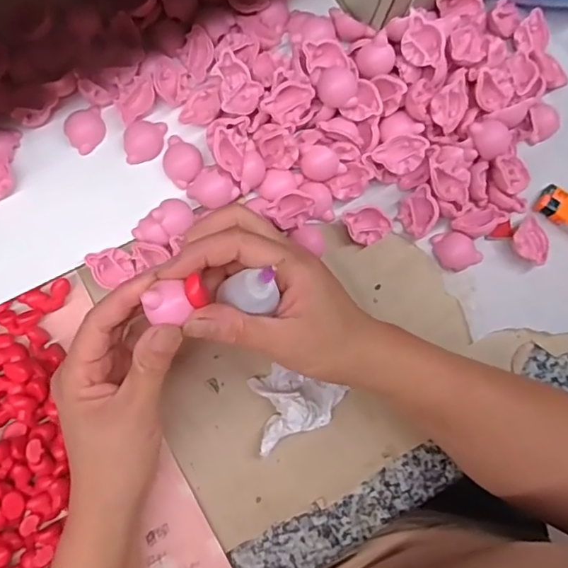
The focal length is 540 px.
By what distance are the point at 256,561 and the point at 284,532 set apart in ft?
0.085

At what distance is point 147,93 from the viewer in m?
0.383

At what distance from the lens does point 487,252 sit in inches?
16.69

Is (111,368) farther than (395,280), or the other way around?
(395,280)

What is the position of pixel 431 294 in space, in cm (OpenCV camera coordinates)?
(10.7, 0.8, 41.0)

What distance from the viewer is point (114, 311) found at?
0.282 m

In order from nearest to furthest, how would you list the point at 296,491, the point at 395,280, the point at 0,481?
the point at 0,481 → the point at 296,491 → the point at 395,280

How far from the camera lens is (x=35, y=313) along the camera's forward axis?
14.17 inches

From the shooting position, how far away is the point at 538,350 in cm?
41.2

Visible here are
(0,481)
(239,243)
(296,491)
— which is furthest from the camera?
(296,491)

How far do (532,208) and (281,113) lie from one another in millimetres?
208

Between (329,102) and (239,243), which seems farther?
(329,102)

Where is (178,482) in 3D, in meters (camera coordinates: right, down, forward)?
(-0.072, 0.133, 0.357)

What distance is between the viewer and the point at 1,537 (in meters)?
0.324

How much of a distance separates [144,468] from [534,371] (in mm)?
286

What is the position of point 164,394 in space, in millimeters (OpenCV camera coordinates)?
(-84, 76, 366)

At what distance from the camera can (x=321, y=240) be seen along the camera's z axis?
40.2 cm

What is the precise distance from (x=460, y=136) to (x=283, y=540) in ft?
1.049

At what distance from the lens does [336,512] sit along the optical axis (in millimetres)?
371

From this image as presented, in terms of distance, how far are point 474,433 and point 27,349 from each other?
29.7cm

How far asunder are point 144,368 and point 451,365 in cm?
18.4

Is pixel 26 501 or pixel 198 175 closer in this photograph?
pixel 26 501

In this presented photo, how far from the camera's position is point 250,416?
0.375 m
